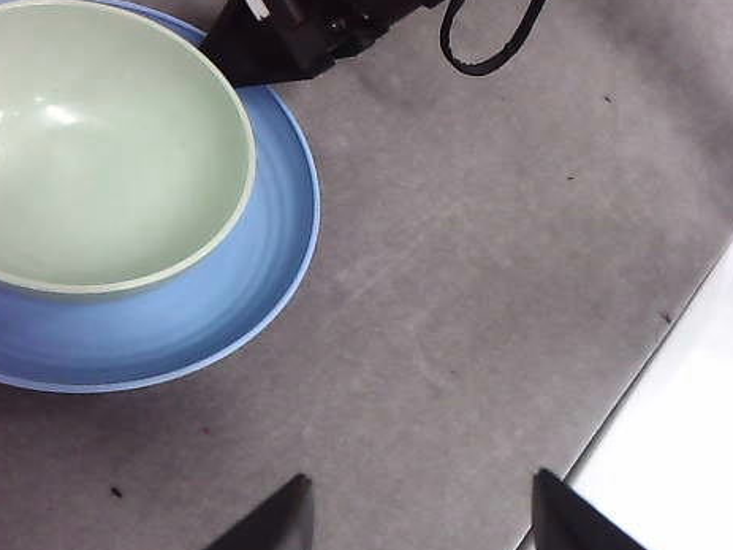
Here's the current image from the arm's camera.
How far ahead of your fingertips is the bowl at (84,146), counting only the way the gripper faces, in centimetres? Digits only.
24.0

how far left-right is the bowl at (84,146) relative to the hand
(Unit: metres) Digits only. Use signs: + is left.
0.160

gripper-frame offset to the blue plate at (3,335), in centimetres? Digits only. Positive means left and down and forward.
(16.6, 3.4, 15.9)

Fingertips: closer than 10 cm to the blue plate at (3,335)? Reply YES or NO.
NO.

